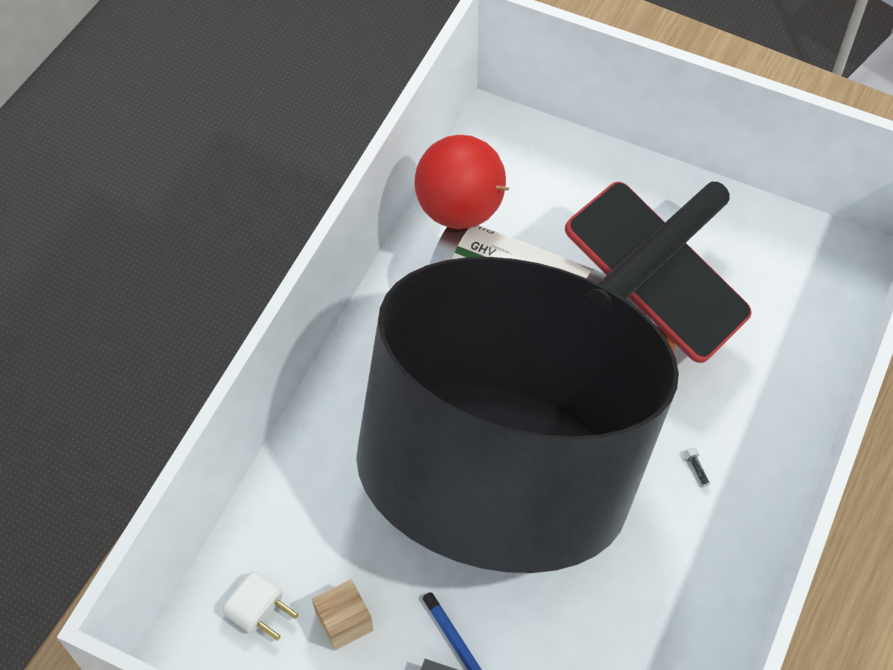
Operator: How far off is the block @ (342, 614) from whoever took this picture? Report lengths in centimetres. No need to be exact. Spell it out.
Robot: Ninety-three centimetres
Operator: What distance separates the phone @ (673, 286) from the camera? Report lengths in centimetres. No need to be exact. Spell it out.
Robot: One hundred three centimetres
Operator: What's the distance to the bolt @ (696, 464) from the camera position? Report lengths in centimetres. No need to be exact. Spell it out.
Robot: One hundred one centimetres
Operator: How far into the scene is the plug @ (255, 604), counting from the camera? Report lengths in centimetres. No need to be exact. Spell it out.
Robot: Ninety-five centimetres
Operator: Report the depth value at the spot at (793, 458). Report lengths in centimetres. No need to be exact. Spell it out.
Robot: One hundred two centimetres
